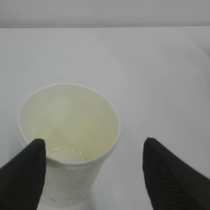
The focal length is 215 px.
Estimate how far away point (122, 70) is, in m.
0.355
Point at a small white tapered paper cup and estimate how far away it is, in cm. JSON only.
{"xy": [68, 142], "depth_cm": 21.1}
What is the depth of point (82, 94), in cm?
17.2
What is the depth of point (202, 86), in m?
0.346
